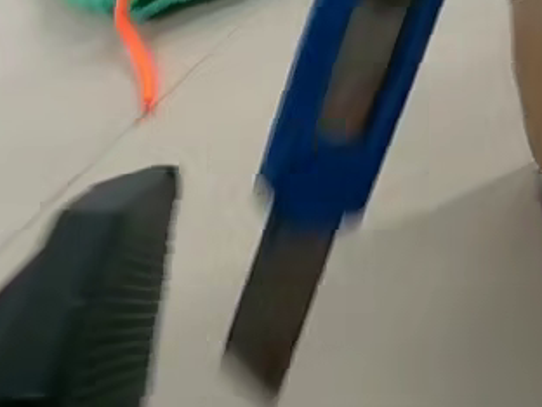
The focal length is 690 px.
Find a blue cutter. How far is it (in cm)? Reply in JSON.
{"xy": [336, 171], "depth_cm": 9.5}
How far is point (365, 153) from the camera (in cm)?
9.6
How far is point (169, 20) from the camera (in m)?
0.402
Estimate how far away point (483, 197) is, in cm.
20.8
